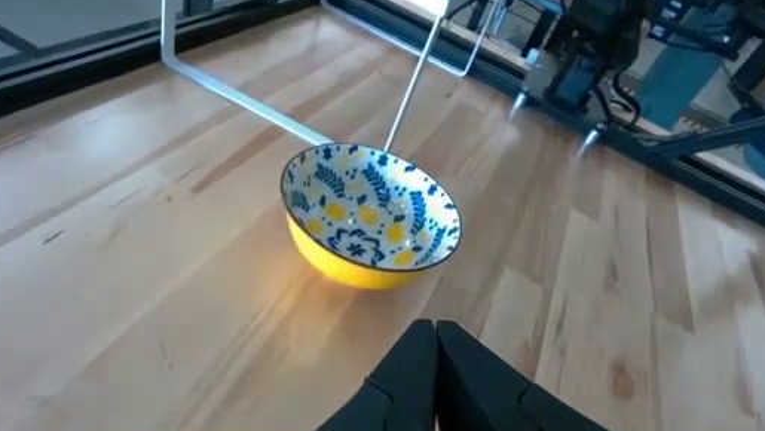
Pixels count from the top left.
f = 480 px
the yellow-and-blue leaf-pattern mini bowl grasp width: 0.114 meters
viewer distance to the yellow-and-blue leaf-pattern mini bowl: 0.359 meters
